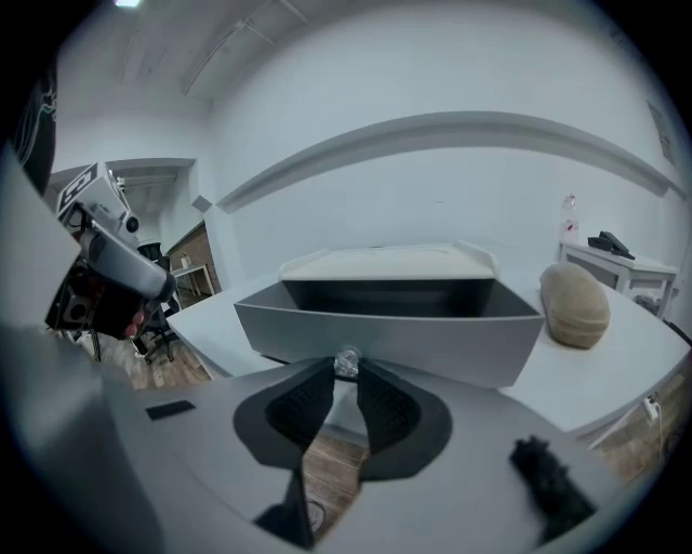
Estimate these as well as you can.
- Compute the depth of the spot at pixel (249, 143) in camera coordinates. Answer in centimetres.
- Around 104.1 centimetres.
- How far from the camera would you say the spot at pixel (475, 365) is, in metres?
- Around 0.085 metres.
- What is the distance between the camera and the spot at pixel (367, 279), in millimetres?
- Around 152 millimetres.
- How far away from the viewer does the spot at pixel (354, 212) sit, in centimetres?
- Around 104.3 centimetres.
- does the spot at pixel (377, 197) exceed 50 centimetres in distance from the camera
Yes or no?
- Yes.
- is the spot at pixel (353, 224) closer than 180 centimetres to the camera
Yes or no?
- Yes.
